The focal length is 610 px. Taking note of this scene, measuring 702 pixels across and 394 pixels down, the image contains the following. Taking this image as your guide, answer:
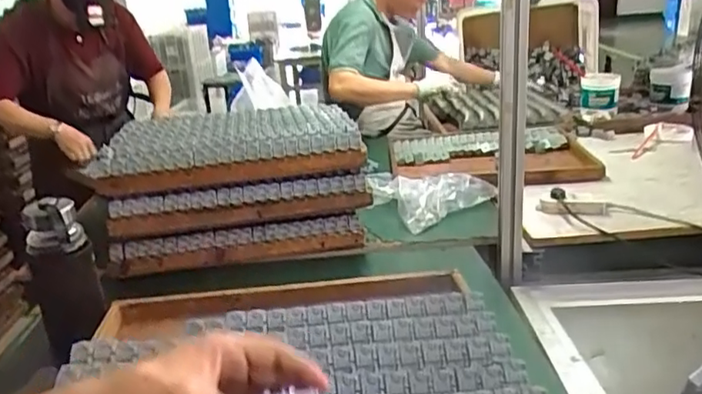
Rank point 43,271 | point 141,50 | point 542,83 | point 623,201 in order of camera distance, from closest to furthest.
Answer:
1. point 43,271
2. point 623,201
3. point 141,50
4. point 542,83

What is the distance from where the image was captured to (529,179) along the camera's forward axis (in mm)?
1499

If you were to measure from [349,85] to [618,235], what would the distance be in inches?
39.18

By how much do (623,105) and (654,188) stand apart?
99.4cm

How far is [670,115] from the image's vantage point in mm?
1990

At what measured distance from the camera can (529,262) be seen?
1.218 meters

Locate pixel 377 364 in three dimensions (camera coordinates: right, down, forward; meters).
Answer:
(0.028, 0.174, 0.631)

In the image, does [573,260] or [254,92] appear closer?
[573,260]

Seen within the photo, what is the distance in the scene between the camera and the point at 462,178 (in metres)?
1.385

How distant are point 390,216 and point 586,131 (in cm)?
78.2

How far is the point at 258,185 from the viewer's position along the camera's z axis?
1132 millimetres

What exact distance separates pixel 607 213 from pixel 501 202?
0.214 meters

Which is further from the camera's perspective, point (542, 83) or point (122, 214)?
point (542, 83)

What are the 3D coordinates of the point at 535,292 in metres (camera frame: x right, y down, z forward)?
(0.347, 0.180, 1.138)

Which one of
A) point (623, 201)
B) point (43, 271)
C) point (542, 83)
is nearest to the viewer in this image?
point (43, 271)

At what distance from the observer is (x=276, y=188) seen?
1.139 metres

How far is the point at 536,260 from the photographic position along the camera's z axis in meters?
1.208

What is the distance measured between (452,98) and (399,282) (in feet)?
4.218

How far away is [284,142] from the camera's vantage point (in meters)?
1.118

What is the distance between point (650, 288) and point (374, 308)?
64.2 centimetres

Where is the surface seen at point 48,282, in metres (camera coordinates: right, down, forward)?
(-0.442, 0.124, 0.884)

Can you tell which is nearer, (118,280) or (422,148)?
(118,280)

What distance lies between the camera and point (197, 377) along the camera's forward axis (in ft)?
1.239
